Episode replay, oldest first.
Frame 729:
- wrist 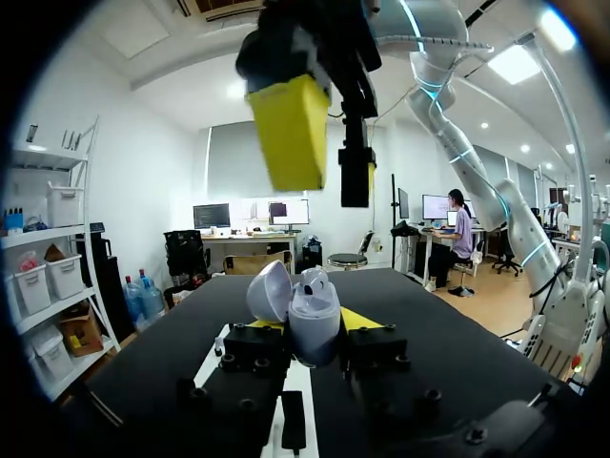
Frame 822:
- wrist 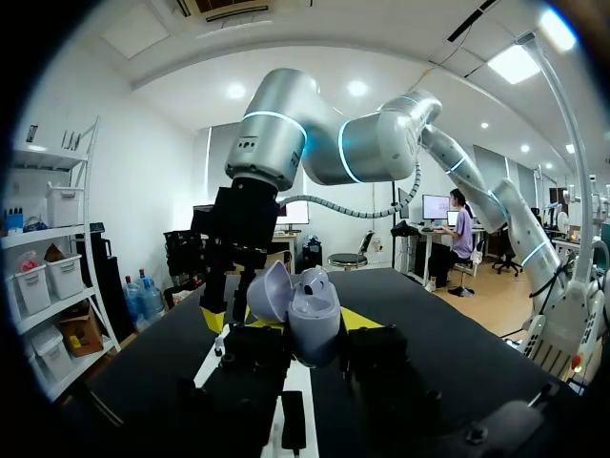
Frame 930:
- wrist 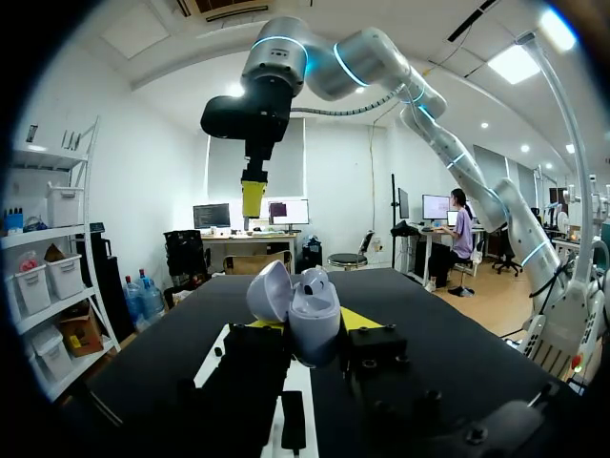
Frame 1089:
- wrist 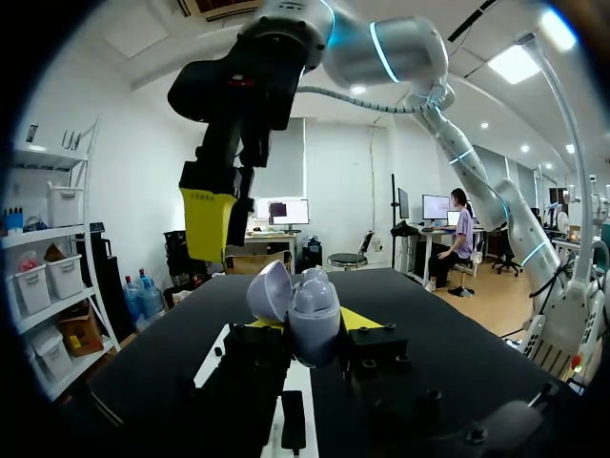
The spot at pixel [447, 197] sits 2.5m from the camera.
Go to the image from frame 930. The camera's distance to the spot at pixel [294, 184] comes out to 2.9m.
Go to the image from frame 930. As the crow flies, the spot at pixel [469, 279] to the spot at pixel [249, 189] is 3.1m.
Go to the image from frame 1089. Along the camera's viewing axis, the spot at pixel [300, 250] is 2.8m out.
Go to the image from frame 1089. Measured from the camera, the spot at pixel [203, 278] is 2.0m away.
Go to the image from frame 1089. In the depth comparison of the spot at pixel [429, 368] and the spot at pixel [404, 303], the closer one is the spot at pixel [429, 368].
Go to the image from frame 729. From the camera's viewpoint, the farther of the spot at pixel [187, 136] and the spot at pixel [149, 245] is the spot at pixel [187, 136].
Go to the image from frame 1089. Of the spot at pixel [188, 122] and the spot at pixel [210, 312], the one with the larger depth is the spot at pixel [188, 122].
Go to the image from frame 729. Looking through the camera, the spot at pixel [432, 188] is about 2.9m away.
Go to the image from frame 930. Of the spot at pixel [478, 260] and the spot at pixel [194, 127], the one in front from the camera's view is the spot at pixel [478, 260].
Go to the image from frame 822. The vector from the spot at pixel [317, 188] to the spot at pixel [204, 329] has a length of 2.7m.
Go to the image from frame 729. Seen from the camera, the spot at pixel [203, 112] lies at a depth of 2.1m.
